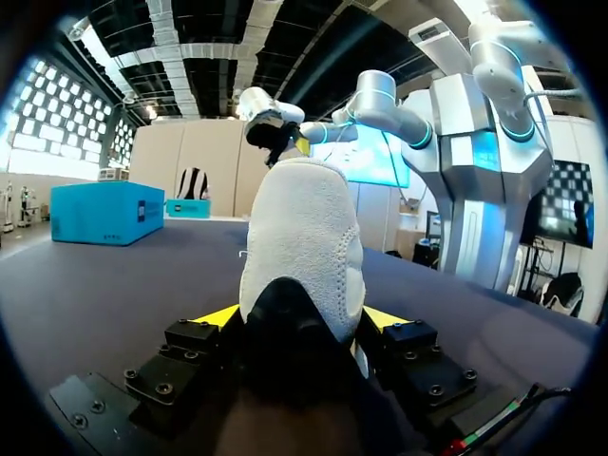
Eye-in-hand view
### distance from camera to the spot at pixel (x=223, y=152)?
Approximately 2.10 m.

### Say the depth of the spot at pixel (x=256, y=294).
I'd say 0.08 m.

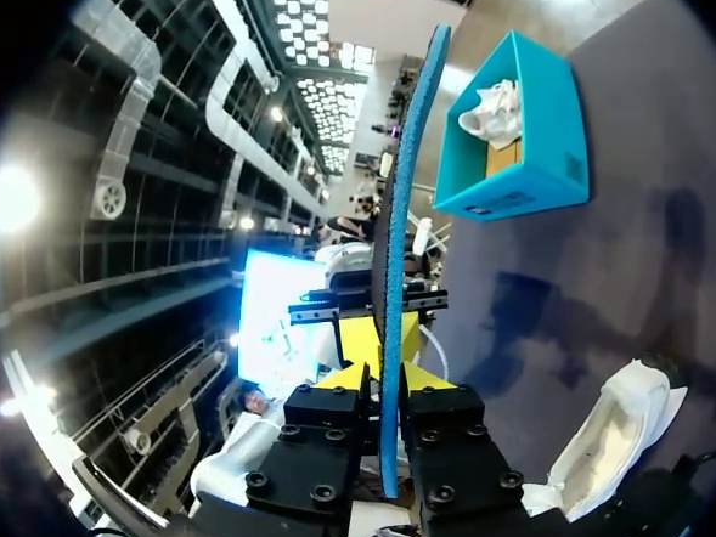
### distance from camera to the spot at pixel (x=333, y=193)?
Approximately 7.35 m.

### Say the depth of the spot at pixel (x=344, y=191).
I'd say 7.26 m.

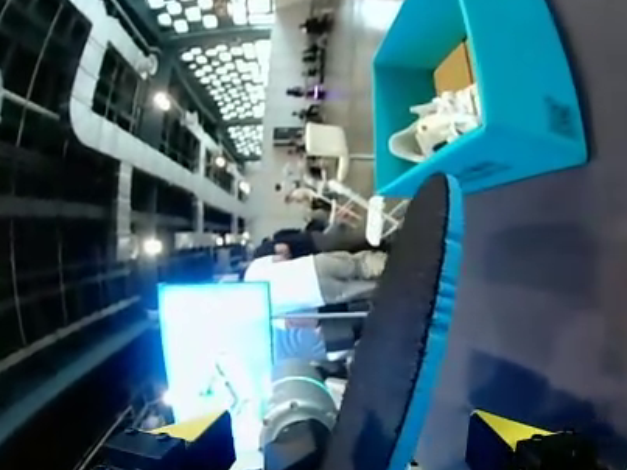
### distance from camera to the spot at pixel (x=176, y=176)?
Approximately 7.47 m.

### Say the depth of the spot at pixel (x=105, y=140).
I'd say 5.16 m.

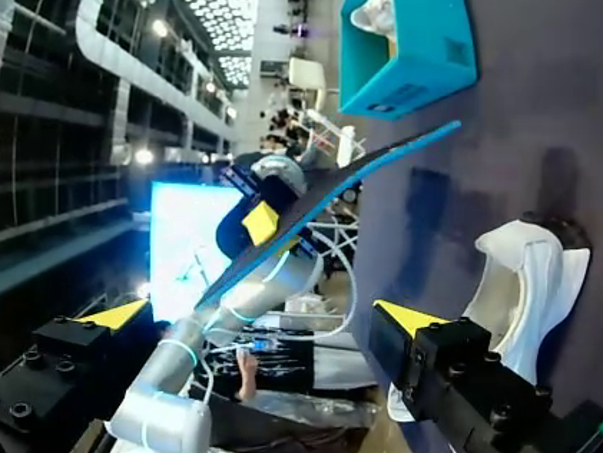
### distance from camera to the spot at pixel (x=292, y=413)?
Approximately 2.20 m.

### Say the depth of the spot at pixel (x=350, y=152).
I'd say 2.52 m.

